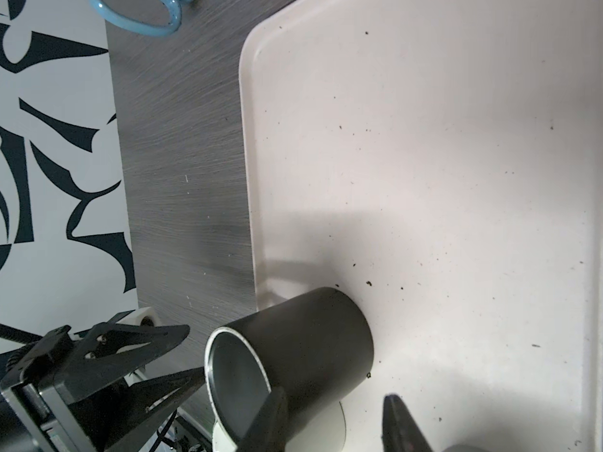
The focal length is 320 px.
Distance from camera: which is greater, the surface at <211, 98> or the surface at <407, 221>?
Answer: the surface at <211, 98>
From this vantage point, how far off is the surface at <143, 348>?
Answer: approx. 25.0 centimeters
Length of the straight line joining the surface at <328, 233> and the surface at <407, 221>?
Answer: approx. 7.3 centimeters
distance from camera to the surface at <82, 433>?
Answer: approx. 23.6 centimeters
the depth at the surface at <328, 233>?
Answer: approx. 26.8 centimeters
Depth to the surface at <337, 126>, please.
Answer: approx. 25.0 centimeters
